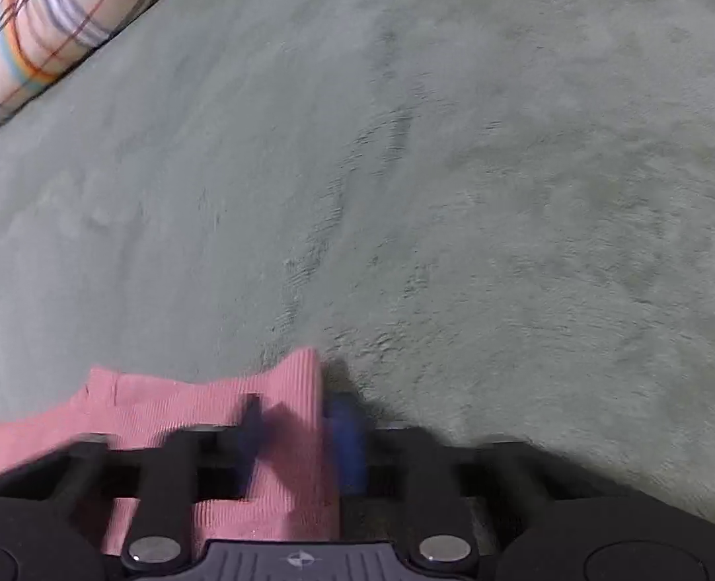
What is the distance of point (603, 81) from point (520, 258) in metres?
0.107

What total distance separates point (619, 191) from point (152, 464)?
0.178m

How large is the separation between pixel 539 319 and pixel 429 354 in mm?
41

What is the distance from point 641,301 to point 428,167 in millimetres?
115

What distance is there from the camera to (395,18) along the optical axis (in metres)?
0.314

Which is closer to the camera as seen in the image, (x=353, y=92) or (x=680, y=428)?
(x=680, y=428)

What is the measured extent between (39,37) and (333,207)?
1.082 meters

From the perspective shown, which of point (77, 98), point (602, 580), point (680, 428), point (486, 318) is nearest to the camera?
point (602, 580)

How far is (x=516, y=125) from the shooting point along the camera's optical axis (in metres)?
0.208

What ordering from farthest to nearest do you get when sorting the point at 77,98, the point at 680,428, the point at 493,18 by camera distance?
1. the point at 77,98
2. the point at 493,18
3. the point at 680,428

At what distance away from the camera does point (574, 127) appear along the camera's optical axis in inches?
7.58

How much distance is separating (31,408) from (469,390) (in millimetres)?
282

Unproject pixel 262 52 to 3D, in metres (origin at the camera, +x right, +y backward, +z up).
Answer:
(-0.078, -0.384, 0.207)

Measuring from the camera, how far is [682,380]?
125 mm

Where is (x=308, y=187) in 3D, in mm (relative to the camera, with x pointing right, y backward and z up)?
(-25, -251, 54)

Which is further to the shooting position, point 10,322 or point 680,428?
point 10,322

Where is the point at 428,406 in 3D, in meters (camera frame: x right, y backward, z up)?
(0.024, -0.161, -0.039)

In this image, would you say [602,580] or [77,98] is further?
[77,98]

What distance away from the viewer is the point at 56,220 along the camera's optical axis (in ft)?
1.341

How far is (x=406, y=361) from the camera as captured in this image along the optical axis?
0.174 meters

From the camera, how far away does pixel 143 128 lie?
421mm

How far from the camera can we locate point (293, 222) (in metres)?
0.243

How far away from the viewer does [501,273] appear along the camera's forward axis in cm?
17.5
